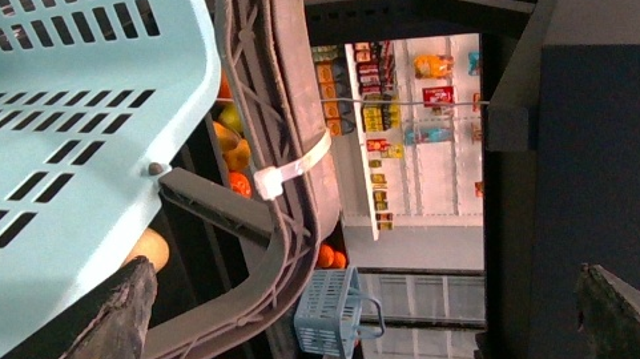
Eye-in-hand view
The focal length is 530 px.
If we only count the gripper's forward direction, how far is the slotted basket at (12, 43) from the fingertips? 0.257 m along the approach axis.
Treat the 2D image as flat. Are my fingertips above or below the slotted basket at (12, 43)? In the 2D image, the fingertips are below the slotted basket at (12, 43).
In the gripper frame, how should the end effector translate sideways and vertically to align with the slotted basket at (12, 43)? It's 0.205 m to the left and 0.032 m down.
